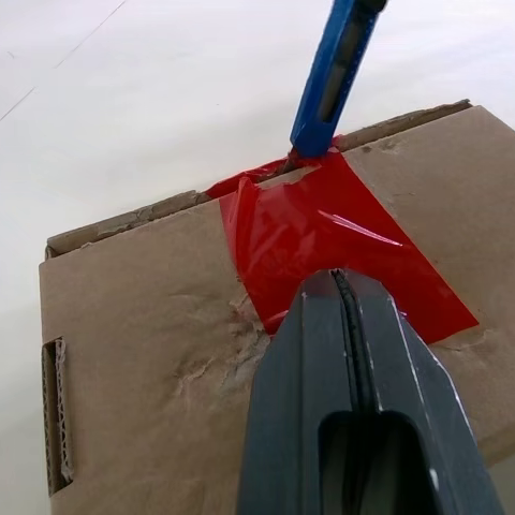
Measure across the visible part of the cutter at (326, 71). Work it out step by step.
Physical size ≈ 1.3 cm
Endpoints: (312, 66), (352, 82)
Apparent size = √((352 − 312)² + (82 − 66)²) = 43 px
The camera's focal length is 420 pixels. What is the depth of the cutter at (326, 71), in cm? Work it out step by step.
Distance = focal length × physical size ÷ apparent size = 420 × 1.3 ÷ 43 = 12.7 cm
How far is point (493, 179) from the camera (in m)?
0.129
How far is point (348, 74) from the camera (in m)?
0.123
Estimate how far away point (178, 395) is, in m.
0.096
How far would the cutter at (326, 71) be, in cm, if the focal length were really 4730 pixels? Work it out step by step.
Distance = focal length × physical size ÷ apparent size = 4730 × 1.3 ÷ 43 = 143.0 cm
